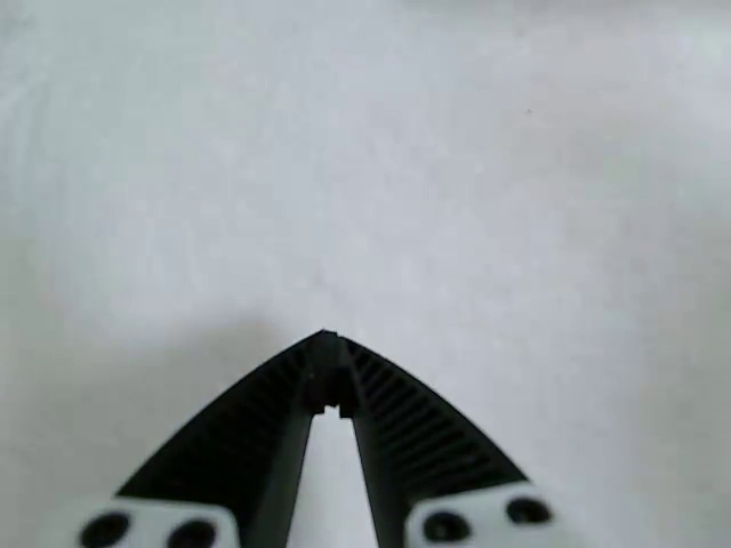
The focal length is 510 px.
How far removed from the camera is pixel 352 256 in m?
0.15

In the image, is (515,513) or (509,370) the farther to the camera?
(509,370)

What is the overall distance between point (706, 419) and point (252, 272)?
0.439ft

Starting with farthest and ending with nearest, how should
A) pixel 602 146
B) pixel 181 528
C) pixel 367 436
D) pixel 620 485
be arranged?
pixel 602 146
pixel 620 485
pixel 367 436
pixel 181 528

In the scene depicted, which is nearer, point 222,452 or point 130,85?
point 222,452

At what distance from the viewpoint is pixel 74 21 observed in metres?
0.17

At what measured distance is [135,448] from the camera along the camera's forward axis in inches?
5.50

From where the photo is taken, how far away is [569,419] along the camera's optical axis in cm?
14.3

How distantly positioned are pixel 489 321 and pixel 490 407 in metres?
0.02

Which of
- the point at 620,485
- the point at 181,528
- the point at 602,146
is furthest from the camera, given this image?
the point at 602,146

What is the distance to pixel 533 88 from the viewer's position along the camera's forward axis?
16.6 centimetres

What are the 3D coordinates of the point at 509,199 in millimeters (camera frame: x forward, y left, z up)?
(157, -44, 23)

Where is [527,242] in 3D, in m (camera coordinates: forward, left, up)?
(0.154, -0.048, 0.009)

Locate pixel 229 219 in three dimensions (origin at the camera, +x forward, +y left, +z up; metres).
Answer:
(0.155, 0.041, 0.016)

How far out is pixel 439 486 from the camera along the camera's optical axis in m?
0.08

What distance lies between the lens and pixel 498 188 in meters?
0.16

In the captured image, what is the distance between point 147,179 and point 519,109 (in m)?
0.12

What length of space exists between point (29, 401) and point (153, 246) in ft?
0.18

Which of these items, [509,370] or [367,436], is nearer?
[367,436]

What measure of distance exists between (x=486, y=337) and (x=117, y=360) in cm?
10.4

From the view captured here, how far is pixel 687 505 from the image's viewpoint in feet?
0.45

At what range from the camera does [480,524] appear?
7.4 centimetres

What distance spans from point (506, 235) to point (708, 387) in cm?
7.0
